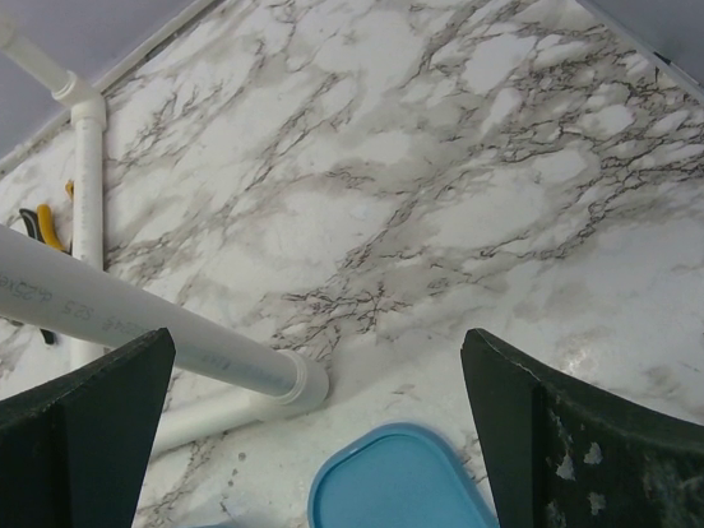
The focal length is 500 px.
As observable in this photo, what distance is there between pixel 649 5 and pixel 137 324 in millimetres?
398

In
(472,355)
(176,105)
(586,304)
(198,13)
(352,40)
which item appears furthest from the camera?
(198,13)

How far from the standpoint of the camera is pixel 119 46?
1.837 feet

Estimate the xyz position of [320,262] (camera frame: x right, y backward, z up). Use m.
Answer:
(-0.024, -0.373, 0.001)

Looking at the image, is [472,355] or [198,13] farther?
[198,13]

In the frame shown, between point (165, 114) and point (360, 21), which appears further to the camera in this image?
point (165, 114)

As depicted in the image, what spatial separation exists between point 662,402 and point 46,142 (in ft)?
2.085

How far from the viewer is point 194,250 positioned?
421mm

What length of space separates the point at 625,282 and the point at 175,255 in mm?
340

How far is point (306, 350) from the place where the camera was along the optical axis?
351mm

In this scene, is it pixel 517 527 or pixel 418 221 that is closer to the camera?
pixel 517 527

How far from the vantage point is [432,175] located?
364 mm

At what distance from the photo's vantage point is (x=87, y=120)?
19.81 inches

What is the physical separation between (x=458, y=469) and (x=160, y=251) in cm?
30.4

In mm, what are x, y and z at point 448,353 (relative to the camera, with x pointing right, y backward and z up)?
(60, -316, -57)

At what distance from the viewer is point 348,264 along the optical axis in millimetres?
363

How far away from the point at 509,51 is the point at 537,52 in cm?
2.0

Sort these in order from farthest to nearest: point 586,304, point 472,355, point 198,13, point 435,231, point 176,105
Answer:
point 198,13 > point 176,105 > point 435,231 > point 586,304 > point 472,355

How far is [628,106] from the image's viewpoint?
1.084ft

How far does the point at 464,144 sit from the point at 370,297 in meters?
0.130

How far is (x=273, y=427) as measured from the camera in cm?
34.0

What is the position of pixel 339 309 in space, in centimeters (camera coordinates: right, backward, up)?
(-0.9, -35.4, -3.2)

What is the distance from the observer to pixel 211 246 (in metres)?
0.416
